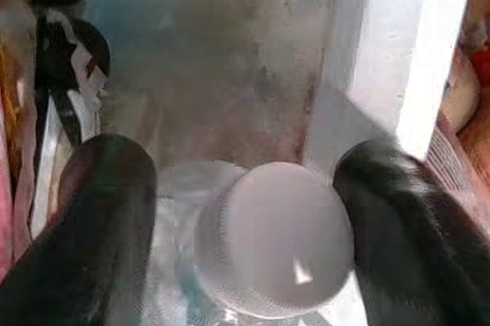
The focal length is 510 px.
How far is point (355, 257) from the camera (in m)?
0.097
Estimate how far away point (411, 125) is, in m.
0.116
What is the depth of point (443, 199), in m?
0.077
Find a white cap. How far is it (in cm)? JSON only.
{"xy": [272, 238], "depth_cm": 9.5}
